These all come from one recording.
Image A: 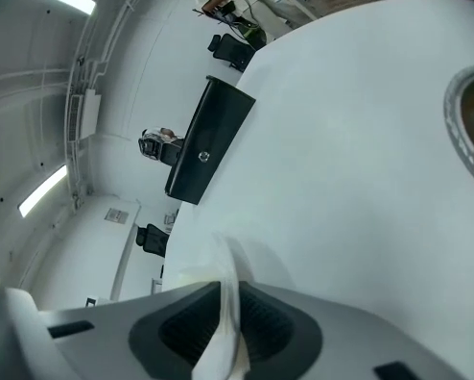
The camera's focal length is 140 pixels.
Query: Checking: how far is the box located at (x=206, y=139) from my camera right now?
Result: Approximately 0.24 metres
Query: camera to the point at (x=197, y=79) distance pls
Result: Approximately 2.49 metres
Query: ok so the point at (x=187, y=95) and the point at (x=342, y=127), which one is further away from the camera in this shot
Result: The point at (x=187, y=95)
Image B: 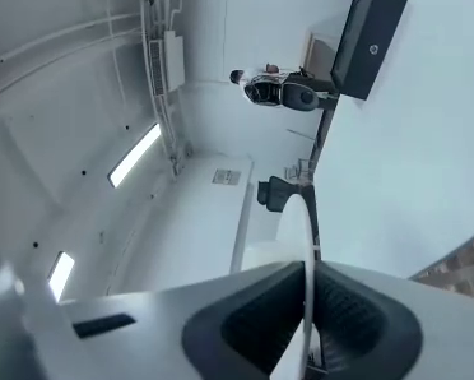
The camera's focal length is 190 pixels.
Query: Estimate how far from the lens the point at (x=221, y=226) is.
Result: Approximately 3.46 metres
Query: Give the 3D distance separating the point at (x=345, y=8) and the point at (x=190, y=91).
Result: Approximately 3.16 metres
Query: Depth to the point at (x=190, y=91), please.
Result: Approximately 3.64 metres
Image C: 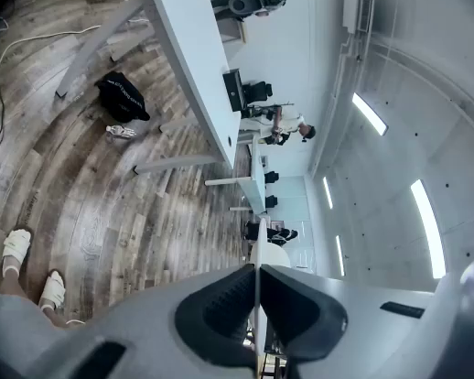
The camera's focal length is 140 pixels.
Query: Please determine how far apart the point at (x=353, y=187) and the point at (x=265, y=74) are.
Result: Approximately 4.22 metres
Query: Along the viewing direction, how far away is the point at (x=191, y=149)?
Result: Approximately 1.68 metres
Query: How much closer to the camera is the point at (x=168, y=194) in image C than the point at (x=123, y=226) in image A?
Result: 1.48 metres
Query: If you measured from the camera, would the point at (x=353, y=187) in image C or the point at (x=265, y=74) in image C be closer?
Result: The point at (x=265, y=74) in image C
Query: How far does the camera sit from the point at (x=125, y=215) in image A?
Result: Approximately 2.97 metres
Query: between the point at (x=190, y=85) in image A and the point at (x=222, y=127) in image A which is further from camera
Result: The point at (x=190, y=85) in image A
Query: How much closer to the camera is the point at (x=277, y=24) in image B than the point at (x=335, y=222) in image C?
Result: 1.88 metres
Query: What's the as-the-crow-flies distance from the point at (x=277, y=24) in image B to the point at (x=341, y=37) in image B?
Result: Approximately 3.01 metres
